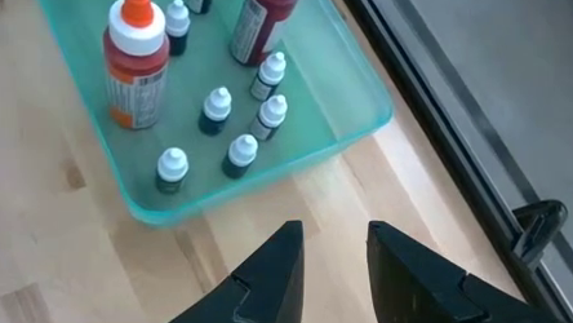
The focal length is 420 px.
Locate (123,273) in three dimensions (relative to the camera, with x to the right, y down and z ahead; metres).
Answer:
(-0.100, 0.068, 0.259)

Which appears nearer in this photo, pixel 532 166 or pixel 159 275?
pixel 159 275

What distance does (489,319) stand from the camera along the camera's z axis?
60 millimetres

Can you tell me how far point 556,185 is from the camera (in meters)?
1.671

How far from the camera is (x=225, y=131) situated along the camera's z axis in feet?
1.044

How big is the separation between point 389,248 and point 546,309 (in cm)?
31.5

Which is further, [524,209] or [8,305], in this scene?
[524,209]

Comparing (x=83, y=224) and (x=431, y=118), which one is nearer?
(x=83, y=224)

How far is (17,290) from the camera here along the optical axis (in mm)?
238

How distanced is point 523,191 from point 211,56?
5.276 ft

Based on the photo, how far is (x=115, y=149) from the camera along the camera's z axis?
0.945ft

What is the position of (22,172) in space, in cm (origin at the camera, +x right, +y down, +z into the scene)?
(-16.2, 0.7, 26.4)

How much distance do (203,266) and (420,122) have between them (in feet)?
0.763

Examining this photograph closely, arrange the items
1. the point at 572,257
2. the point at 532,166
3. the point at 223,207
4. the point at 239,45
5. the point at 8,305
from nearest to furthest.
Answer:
the point at 8,305 → the point at 223,207 → the point at 239,45 → the point at 572,257 → the point at 532,166

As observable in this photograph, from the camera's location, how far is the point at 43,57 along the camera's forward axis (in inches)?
11.69

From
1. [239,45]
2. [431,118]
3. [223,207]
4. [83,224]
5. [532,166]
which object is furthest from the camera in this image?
[532,166]

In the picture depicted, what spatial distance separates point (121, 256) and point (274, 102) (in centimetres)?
13.9

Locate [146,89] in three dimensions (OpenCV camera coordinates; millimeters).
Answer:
(-82, -42, 252)

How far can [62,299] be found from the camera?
243mm

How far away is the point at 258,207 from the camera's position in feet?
0.995

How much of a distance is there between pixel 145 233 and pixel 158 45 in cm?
11.8

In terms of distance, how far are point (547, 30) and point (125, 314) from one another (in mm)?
2433

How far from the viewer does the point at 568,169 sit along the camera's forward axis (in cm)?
172.8
